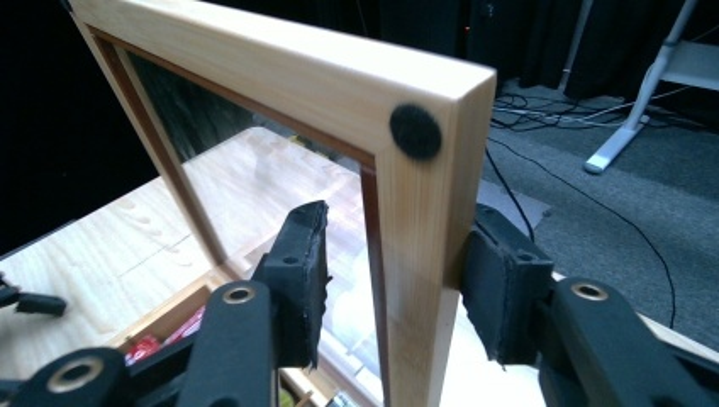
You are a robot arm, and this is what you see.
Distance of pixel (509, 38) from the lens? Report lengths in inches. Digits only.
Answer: 67.6
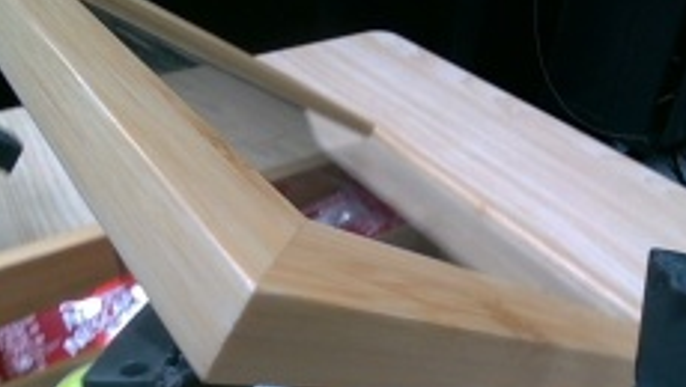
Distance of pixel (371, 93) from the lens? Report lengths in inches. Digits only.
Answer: 23.5
